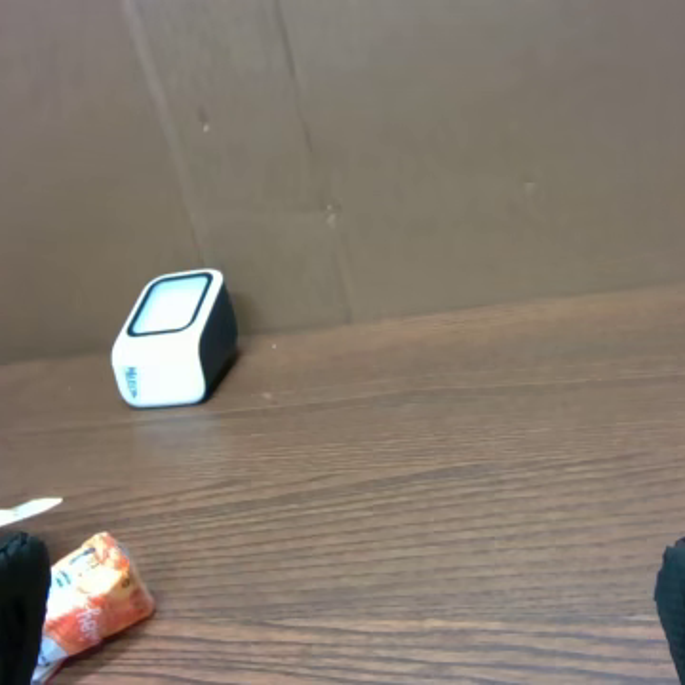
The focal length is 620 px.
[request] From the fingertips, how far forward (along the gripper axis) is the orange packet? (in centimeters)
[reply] 15.7 centimeters
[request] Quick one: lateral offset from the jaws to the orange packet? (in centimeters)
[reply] 13.8 centimeters to the left
